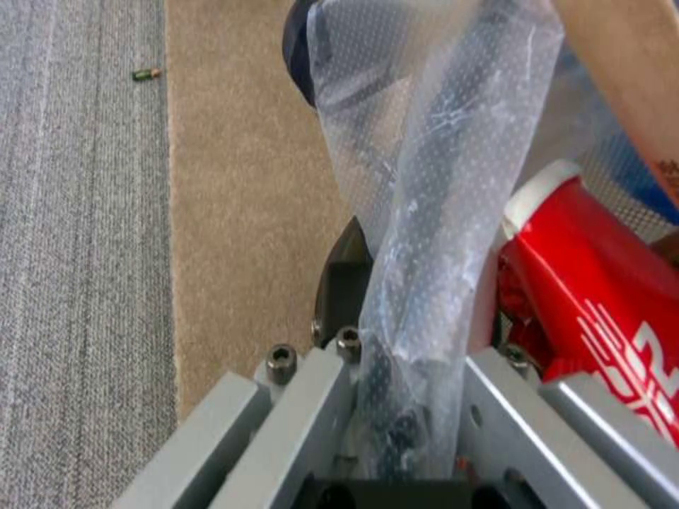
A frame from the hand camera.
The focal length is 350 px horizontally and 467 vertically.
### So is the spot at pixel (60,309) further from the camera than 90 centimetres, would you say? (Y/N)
N

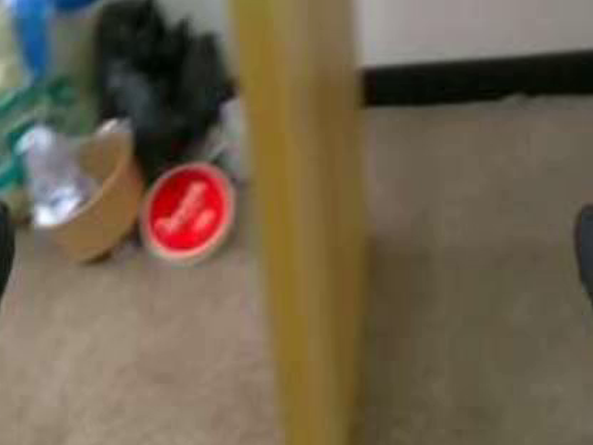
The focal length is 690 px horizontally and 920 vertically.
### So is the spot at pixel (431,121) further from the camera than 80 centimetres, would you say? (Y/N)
Y

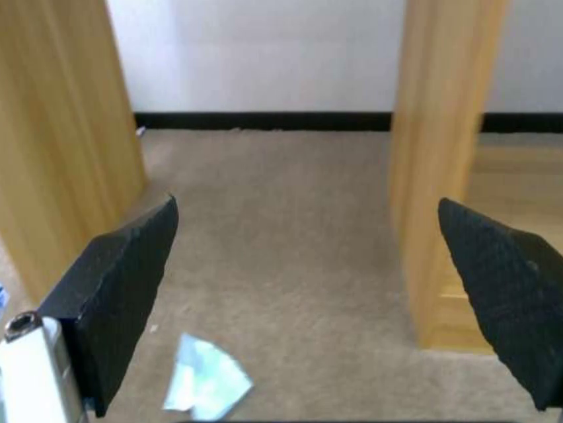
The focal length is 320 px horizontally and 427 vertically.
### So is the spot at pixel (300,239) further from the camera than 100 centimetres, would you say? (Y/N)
N

